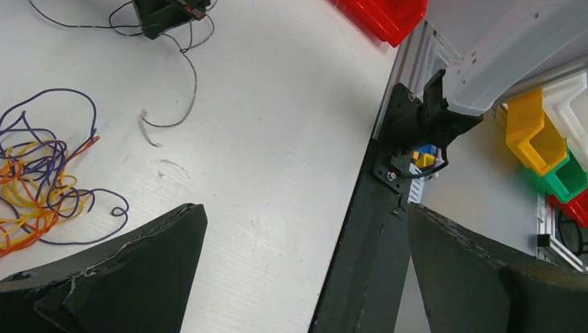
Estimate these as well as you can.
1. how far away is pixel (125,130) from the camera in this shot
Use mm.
360
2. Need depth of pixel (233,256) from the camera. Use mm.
385
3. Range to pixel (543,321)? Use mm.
61
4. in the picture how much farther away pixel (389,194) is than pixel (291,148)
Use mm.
78
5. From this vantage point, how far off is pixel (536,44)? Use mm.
339
